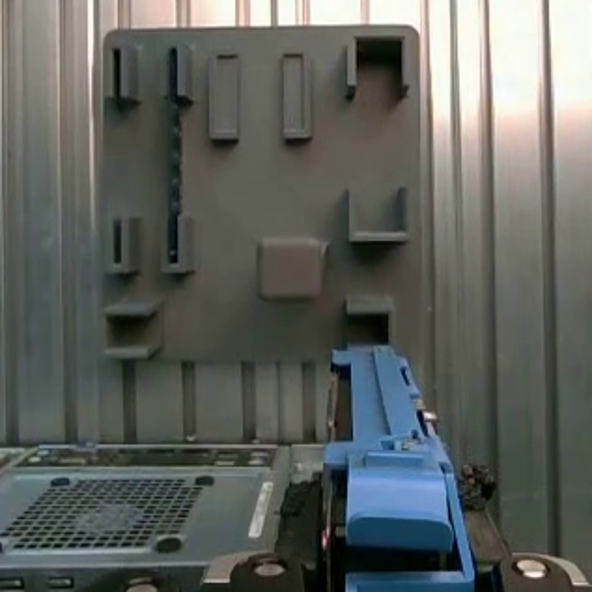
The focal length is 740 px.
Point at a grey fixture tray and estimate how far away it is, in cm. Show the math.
Position in the image: (266, 148)
Opposite edges: (259, 29), (265, 360)
Size in the image = √((265 - 259)² + (360 - 29)²) = 331 px
Actual size ≈ 21.4 cm
Distance from the camera = focal length × actual size / size in the image = 740 × 21.4 / 331 = 47.8 cm
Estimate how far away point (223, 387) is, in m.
0.485
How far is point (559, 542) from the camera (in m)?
0.480
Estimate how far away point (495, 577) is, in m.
0.112
